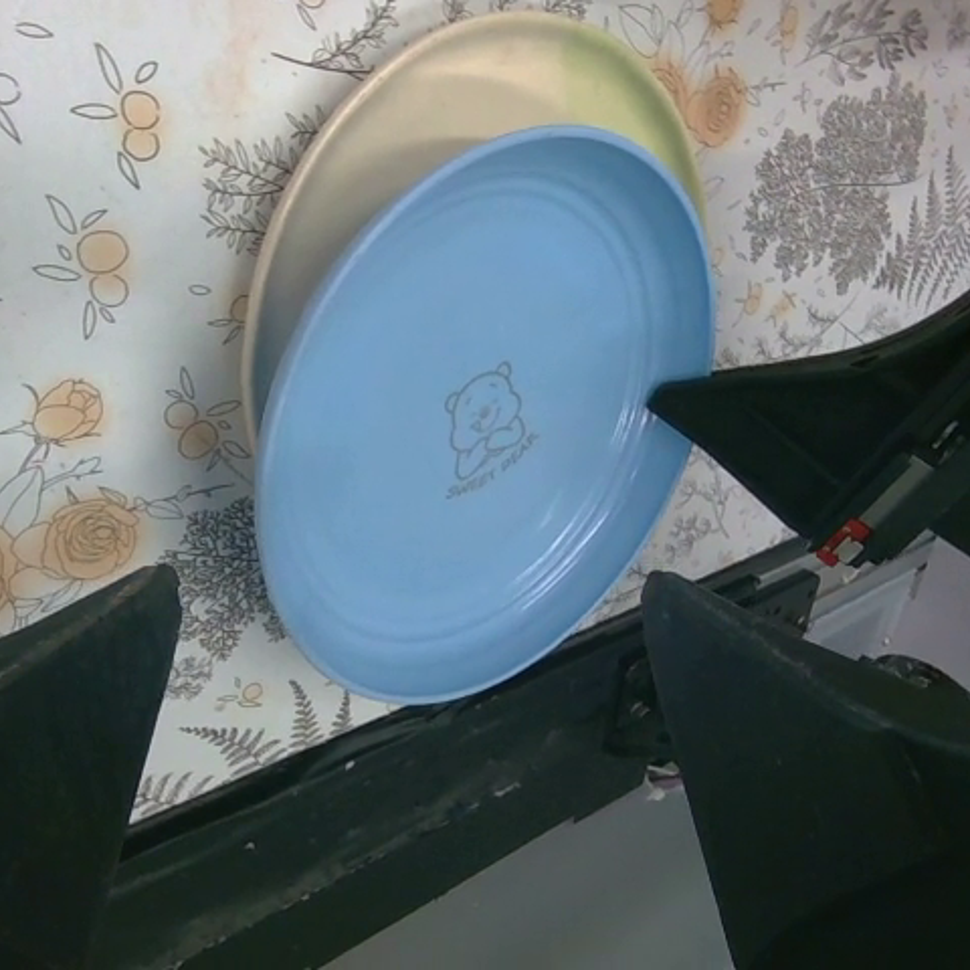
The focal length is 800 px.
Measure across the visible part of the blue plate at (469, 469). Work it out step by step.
True size ≈ 19.4 cm
Edge pixels: (346, 686), (620, 138)
Size in the image = √((620 - 346)² + (686 - 138)²) = 613 px
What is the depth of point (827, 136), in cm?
37.2
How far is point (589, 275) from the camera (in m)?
0.284
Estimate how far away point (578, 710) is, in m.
0.433
